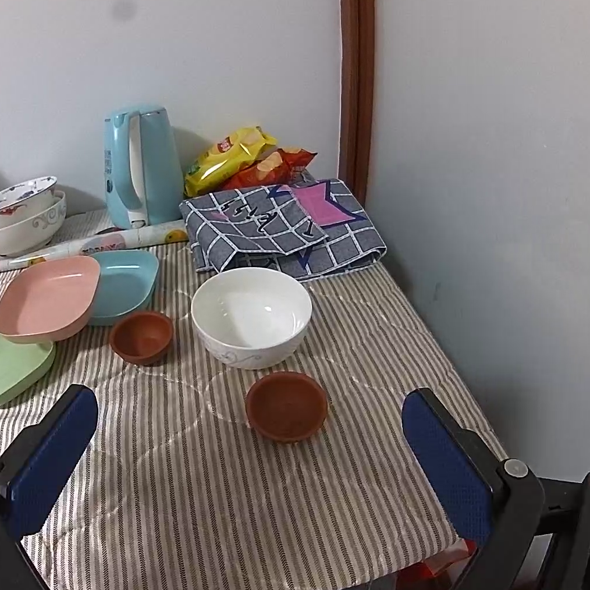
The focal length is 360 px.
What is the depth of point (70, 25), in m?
0.47
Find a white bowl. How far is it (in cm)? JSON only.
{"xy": [251, 316], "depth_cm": 40.2}
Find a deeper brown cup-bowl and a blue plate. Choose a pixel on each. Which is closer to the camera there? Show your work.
Deeper brown cup-bowl: pixel (142, 336), depth ≈ 39.7 cm
Blue plate: pixel (125, 285), depth ≈ 47.8 cm
Comparison: 39.7 < 47.8
Answer: deeper brown cup-bowl
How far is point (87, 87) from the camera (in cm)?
55.7
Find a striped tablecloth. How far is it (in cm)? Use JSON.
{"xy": [150, 501], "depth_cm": 25.7}
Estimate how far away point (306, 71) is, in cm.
62.6
